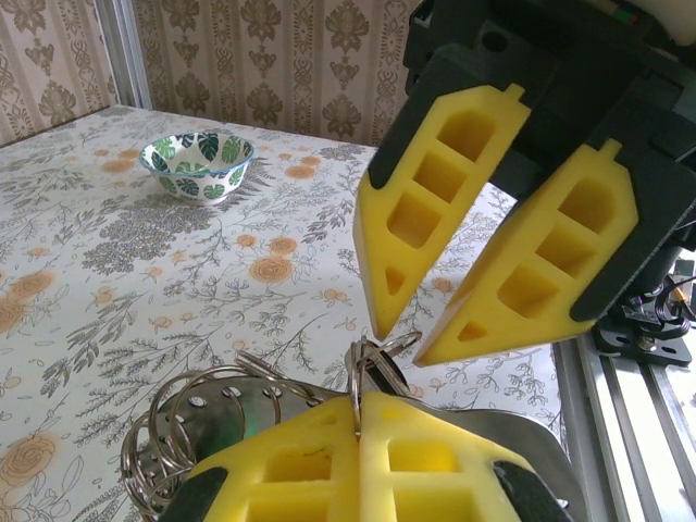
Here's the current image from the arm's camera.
- Along the viewing direction, how far away is the point at [629, 325]? Answer in cm.
= 35.9
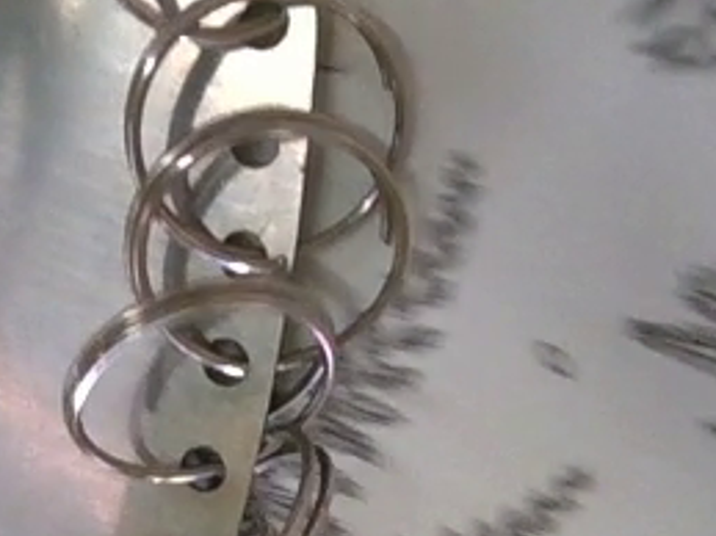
- Along the viewing direction, how far away is the point at [684, 56]? Answer in cm.
= 8.9
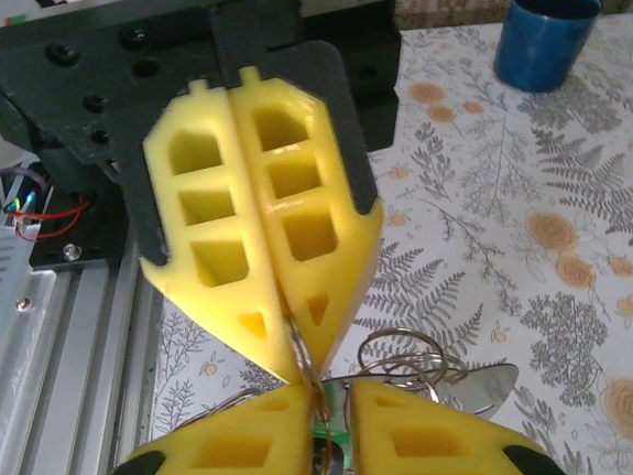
- Along the viewing direction, how far away is the point at [107, 248]? Answer in cm.
= 34.8
